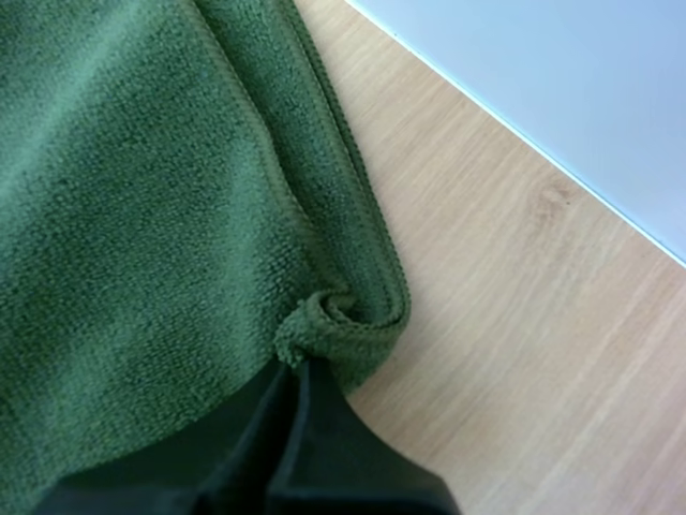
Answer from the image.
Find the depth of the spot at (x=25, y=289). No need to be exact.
Estimated at 12cm.
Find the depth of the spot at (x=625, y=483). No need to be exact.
Estimated at 12cm.
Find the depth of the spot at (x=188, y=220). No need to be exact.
Estimated at 14cm.
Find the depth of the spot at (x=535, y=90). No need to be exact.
Estimated at 15cm.
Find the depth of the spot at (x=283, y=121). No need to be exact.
Estimated at 14cm.
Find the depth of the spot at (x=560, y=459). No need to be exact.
Estimated at 12cm.
